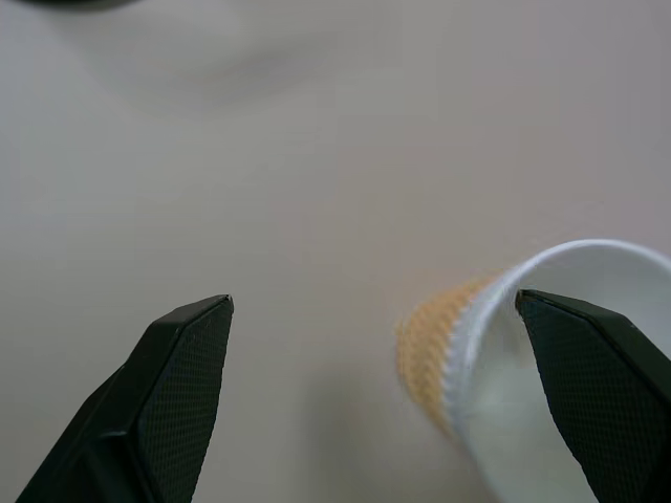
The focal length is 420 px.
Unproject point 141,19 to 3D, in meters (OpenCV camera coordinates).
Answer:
(-0.079, -0.097, 0.169)

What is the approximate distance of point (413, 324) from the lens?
0.164 metres

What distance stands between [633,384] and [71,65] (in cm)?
20.3

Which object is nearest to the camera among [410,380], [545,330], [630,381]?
[630,381]

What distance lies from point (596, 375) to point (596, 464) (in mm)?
16

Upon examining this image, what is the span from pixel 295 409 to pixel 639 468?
0.112m

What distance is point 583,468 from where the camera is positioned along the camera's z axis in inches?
3.04

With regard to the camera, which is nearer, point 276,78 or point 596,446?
point 596,446

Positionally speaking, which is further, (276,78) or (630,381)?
(276,78)

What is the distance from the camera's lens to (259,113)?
0.173 m

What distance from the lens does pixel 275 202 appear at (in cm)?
16.8

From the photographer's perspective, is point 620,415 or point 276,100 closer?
point 620,415

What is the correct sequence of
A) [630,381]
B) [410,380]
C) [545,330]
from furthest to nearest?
[410,380]
[545,330]
[630,381]

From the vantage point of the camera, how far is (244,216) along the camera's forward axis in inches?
6.51

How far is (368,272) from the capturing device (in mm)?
171

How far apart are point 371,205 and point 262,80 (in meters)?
0.071

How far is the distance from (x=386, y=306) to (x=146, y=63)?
140mm

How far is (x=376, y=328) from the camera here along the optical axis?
0.548 ft

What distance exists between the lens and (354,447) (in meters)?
0.157

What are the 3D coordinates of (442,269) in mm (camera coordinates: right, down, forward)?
(48, 7, 176)

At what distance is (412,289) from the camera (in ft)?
0.565

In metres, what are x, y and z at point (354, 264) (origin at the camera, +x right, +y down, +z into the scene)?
(0.010, 0.005, 0.170)

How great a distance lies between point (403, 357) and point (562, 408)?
82 millimetres
